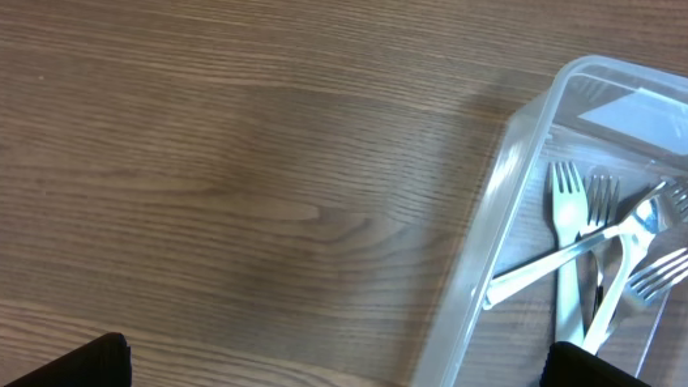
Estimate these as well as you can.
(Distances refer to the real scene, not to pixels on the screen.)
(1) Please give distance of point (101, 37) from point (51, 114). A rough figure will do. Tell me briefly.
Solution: I'd say 73 mm.
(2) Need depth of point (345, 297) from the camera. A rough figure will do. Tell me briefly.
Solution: Approximately 329 mm.
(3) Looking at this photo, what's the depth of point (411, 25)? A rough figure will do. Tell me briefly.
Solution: It's about 331 mm away.
